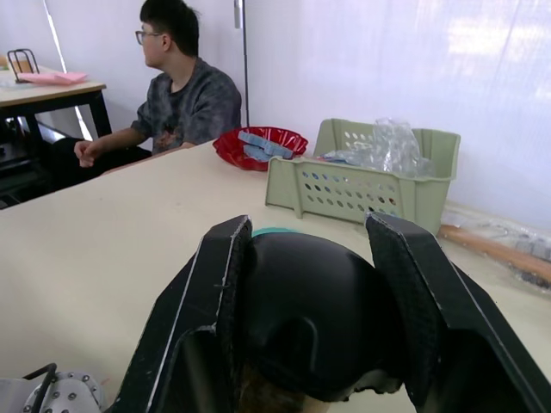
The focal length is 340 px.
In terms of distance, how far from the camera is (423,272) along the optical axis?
0.063m

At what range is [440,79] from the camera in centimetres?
67.4

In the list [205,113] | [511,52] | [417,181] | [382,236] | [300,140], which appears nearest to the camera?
[382,236]

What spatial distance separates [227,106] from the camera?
112.5 centimetres

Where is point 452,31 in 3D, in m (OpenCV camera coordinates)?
(0.339, -0.329, 0.636)

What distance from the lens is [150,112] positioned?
1.338 meters

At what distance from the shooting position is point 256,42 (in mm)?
947

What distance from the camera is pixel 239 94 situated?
1164 mm

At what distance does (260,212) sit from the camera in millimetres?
630

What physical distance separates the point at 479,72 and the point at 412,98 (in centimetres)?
13.0

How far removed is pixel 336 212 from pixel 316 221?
39mm

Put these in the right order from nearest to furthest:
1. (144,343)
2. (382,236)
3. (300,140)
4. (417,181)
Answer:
(144,343) < (382,236) < (417,181) < (300,140)

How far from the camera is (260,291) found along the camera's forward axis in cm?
7.2

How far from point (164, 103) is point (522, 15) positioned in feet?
3.598

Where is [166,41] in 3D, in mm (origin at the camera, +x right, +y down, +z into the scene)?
(-360, -542, 1120)

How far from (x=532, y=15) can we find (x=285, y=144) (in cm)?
53.5

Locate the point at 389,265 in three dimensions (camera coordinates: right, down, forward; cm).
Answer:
(2.7, 1.4, 7.8)

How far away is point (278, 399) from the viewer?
0.066 metres

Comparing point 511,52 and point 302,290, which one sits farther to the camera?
point 511,52

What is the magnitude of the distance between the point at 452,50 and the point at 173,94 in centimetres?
93.9

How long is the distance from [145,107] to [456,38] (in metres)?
1.120

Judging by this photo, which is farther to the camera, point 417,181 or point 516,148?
point 516,148

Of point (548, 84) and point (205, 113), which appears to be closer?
point (548, 84)
